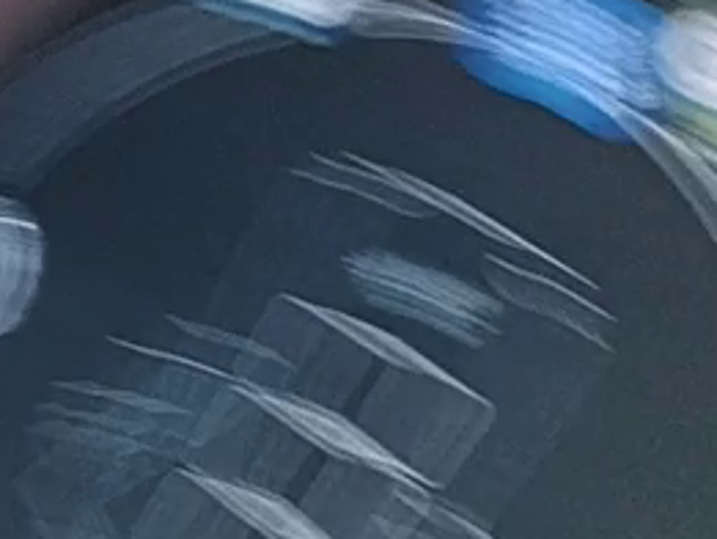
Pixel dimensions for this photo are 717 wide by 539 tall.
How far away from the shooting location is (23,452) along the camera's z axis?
0.34 m

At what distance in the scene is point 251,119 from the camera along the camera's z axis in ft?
1.06

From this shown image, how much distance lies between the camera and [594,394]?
0.914ft

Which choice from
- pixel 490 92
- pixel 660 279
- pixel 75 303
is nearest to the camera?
pixel 660 279

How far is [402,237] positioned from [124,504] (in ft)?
0.45

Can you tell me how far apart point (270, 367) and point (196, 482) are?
4.9 centimetres

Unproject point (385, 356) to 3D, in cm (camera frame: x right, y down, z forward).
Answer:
(0.9, 2.8, 29.9)

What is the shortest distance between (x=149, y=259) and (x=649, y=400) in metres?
0.18

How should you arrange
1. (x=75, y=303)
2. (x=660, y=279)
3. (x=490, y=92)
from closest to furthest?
(x=660, y=279) < (x=490, y=92) < (x=75, y=303)

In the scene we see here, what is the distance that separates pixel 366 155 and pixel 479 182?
3.9 centimetres

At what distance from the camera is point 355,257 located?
1.003 feet

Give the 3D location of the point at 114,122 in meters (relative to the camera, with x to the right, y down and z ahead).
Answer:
(-0.092, -0.055, 0.339)

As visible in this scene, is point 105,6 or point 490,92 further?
point 105,6

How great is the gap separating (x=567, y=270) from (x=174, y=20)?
0.561 feet

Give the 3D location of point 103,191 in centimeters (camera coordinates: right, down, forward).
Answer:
(-9.5, -2.9, 33.8)

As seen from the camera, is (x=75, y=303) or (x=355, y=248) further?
(x=75, y=303)

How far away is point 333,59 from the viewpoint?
1.034ft

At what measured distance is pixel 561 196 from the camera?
0.29 metres

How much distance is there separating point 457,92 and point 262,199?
0.248 feet

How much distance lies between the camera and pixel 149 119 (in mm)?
335

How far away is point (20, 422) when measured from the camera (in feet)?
1.11

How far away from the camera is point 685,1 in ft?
0.92
